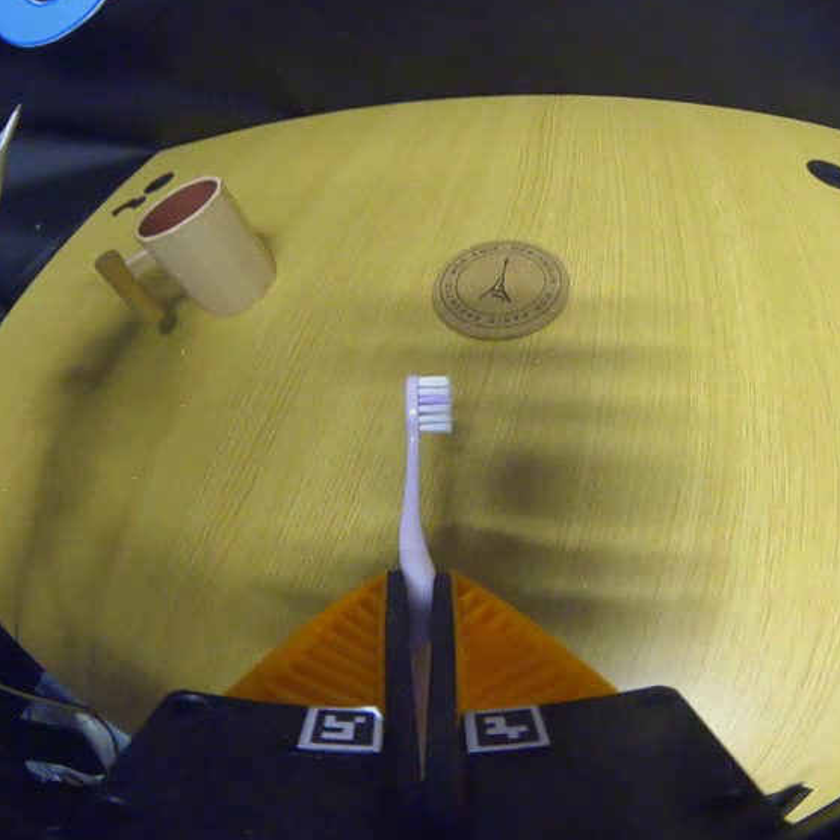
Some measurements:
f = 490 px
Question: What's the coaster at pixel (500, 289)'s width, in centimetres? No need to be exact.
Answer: Probably around 9 centimetres.

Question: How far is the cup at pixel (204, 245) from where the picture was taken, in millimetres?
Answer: About 327 millimetres from the camera.

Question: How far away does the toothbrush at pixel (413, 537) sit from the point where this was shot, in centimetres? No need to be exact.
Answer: Approximately 15 centimetres.

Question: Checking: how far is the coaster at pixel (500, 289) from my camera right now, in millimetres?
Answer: Somewhere near 321 millimetres.

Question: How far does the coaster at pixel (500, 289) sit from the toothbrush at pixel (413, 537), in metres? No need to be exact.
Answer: My estimate is 0.22 metres.

